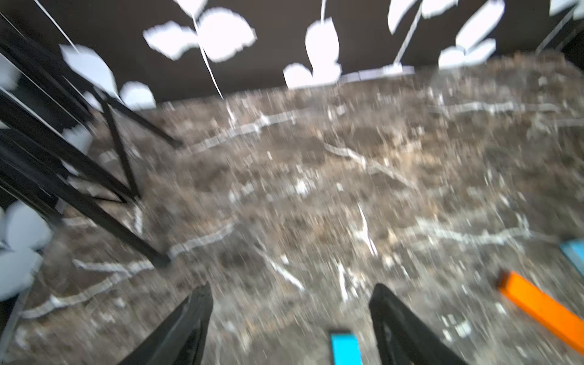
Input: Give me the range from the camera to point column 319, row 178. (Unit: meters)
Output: approx. 0.348 meters
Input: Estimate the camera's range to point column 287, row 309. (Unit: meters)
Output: approx. 0.258 meters
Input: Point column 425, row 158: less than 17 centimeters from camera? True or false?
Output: false
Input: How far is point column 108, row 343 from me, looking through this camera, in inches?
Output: approx. 9.6 inches
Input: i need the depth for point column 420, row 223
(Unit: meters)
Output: approx. 0.309 meters
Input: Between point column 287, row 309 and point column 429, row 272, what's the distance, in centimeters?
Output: approx. 19.5 centimeters
